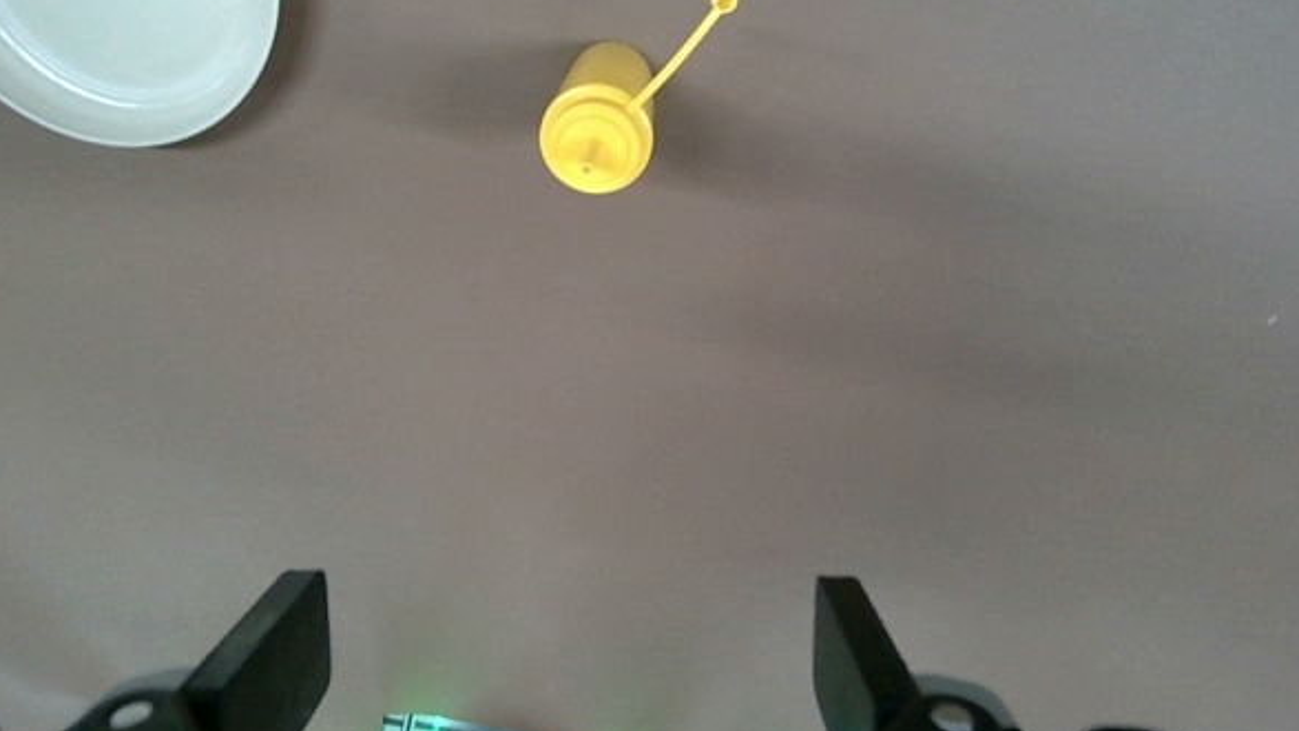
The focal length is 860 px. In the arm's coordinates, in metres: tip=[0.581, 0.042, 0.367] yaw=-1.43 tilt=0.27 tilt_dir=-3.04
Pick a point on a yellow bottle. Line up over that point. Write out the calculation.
Yellow bottle: at (598, 122)
Where the gripper would land: (616, 156)
Gap right in the image: about -0.004 m
Gap up in the image: about 0.050 m
Image right, in the arm's axes = (cos(yaw), sin(yaw)) = (cos(-1.43), sin(-1.43)) = (0.140, -0.990)
Image up, in the arm's axes = (-sin(yaw), cos(yaw)) = (0.990, 0.140)
Move = gap right * image right + gap up * image up = -0.004 * (0.140, -0.990) + 0.050 * (0.990, 0.140) = (0.049, 0.011) m
Goal = tip + move = (0.581, 0.042) + (0.049, 0.011) = (0.630, 0.053) m
Length of the move = sqrt(0.049^2 + 0.011^2) = 0.050 m
Lined up already (within 0.02 m)? 0.050 >= 0.02, so no
